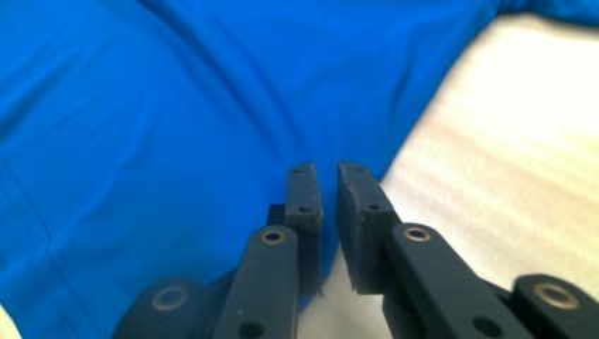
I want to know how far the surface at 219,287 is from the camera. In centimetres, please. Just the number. 6.2
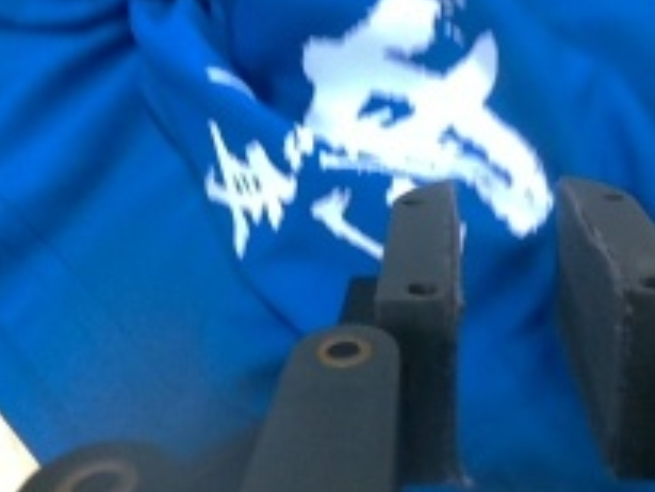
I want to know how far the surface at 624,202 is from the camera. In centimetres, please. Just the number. 8.8
